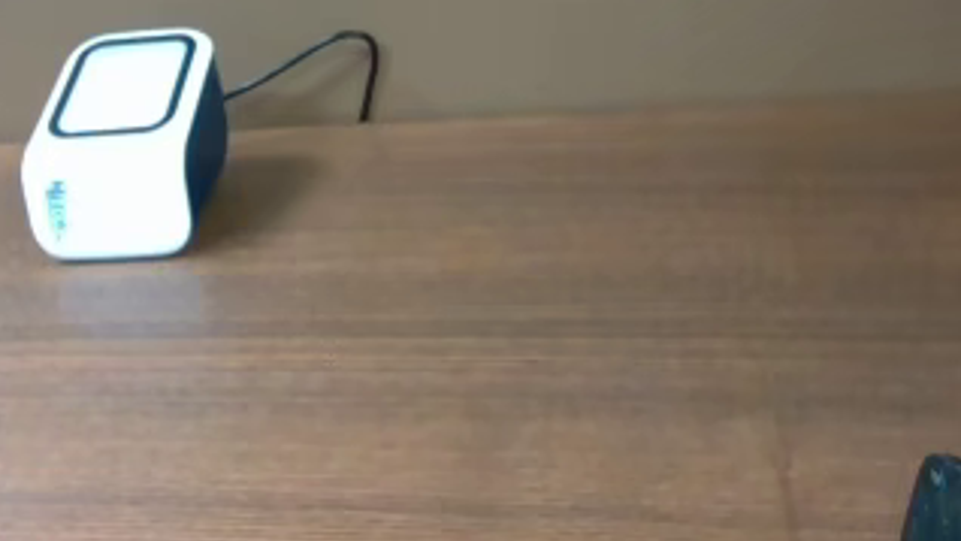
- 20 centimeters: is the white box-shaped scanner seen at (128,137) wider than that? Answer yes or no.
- No
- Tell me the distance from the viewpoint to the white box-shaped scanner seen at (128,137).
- 50.4 centimeters
